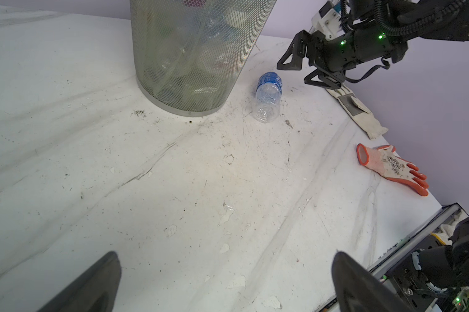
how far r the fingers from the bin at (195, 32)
About 0.303 m.
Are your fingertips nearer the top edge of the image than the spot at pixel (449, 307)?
Yes.
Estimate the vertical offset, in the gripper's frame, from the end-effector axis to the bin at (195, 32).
0.088 m up.
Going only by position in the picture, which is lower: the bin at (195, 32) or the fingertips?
The fingertips.
